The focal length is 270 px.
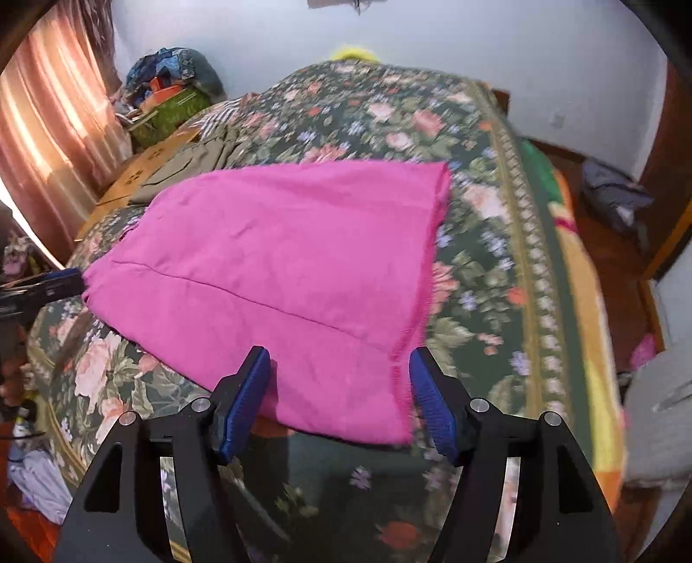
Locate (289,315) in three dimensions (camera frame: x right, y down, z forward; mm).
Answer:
(-25, 15, 138)

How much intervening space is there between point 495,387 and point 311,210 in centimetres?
18.0

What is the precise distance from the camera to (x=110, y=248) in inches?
11.49

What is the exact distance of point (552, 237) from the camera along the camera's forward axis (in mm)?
216

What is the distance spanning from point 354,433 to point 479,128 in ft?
1.351

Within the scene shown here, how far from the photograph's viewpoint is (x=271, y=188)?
0.688 ft

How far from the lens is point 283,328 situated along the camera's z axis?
133 mm

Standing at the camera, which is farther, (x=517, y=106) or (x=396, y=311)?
(x=517, y=106)

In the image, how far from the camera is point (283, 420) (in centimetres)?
10.8

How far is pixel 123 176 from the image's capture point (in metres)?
0.699

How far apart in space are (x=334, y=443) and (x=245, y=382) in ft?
0.177

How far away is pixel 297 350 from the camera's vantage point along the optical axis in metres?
0.126

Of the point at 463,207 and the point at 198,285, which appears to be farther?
the point at 463,207

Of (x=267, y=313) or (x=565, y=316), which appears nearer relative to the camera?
(x=267, y=313)

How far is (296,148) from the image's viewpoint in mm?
342

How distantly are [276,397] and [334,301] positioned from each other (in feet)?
0.191

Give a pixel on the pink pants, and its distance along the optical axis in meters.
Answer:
(281, 251), 0.166 meters

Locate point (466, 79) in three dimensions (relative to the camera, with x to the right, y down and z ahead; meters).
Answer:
(0.290, -0.471, 0.417)
